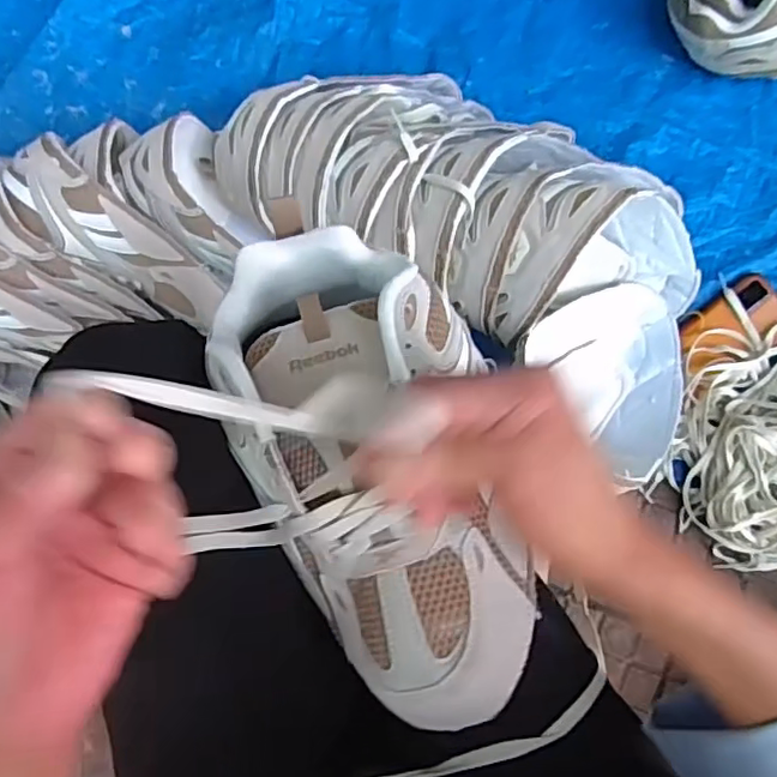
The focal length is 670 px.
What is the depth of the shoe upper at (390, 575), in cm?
32.5
